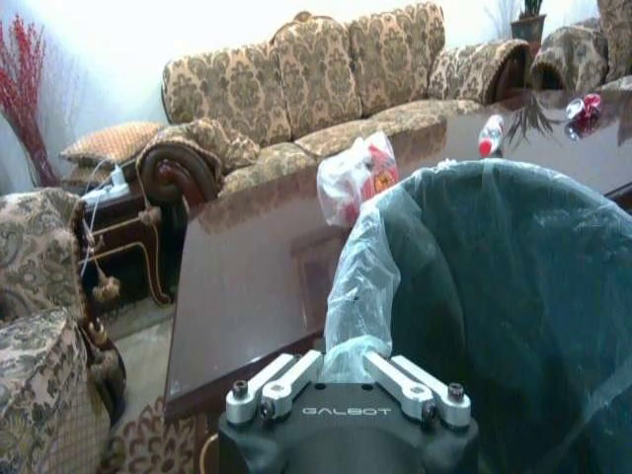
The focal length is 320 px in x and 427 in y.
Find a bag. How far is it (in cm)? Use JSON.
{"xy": [355, 179], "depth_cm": 74.9}
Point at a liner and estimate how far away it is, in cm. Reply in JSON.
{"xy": [494, 297], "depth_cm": 28.0}
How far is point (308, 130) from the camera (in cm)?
230.7
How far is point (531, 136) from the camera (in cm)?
108.6
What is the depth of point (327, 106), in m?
2.323
